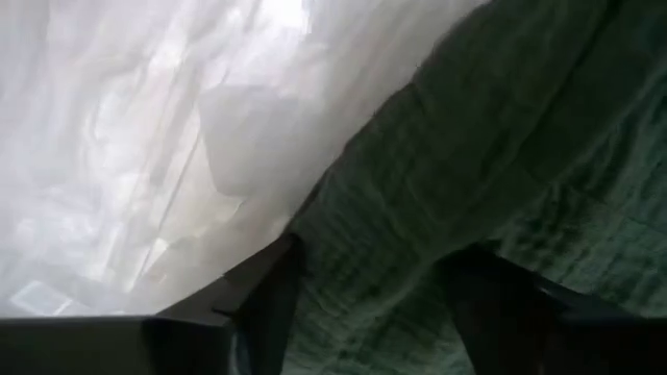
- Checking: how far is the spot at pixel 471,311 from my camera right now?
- Maybe 8.3 cm.
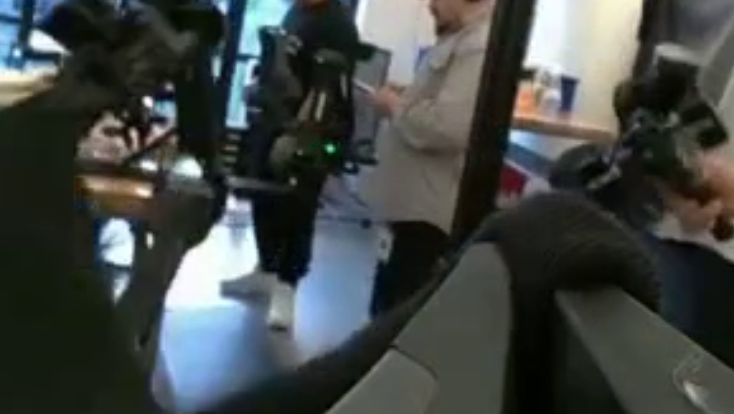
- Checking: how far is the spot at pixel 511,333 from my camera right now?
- Maybe 7.9 cm.
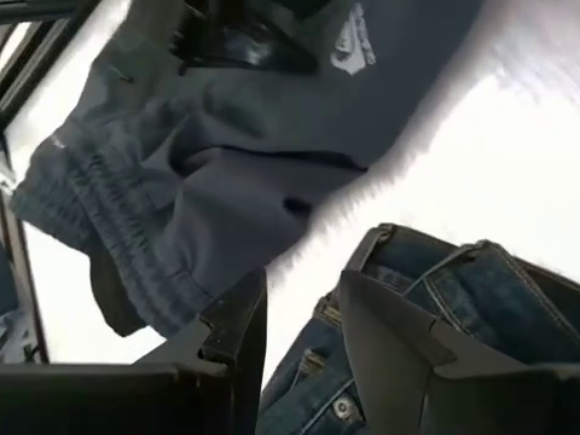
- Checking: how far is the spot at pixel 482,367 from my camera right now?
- Maybe 5.9 cm.
